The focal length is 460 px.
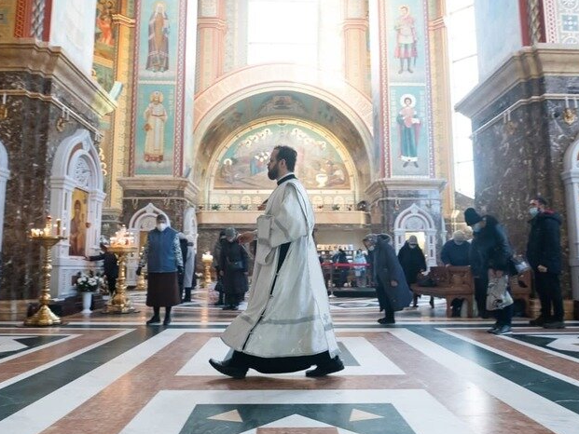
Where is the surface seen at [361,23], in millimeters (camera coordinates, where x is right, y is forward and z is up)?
(3190, 20265, 8599)

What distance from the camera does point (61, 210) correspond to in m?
6.36

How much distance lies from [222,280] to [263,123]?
13.8 meters

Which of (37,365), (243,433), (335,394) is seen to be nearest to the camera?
(243,433)

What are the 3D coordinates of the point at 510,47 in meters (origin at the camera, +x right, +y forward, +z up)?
(3.35, 6.93, 2.57)

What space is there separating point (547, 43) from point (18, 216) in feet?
24.5

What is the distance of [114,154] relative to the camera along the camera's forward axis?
1744cm

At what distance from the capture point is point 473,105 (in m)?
7.77

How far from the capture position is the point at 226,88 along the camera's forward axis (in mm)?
18570

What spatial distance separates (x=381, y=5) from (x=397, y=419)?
14922 millimetres

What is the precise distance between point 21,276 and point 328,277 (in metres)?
8.46

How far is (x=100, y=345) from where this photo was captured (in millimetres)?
4062

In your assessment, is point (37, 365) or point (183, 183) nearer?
point (37, 365)

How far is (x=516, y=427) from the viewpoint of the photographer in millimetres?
1990

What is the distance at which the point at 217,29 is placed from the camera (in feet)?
64.8

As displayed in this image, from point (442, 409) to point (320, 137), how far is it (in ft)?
61.9

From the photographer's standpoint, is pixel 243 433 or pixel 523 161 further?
pixel 523 161

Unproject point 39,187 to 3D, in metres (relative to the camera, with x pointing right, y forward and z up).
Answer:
(-3.37, 6.15, 0.40)

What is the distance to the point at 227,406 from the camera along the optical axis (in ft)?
7.48

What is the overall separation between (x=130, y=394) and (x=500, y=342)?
326 cm

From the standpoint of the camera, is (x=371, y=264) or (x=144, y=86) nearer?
(x=371, y=264)

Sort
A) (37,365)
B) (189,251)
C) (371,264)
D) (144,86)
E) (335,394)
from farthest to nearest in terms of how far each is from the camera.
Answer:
1. (144,86)
2. (371,264)
3. (189,251)
4. (37,365)
5. (335,394)

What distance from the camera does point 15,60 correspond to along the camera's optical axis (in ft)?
20.0
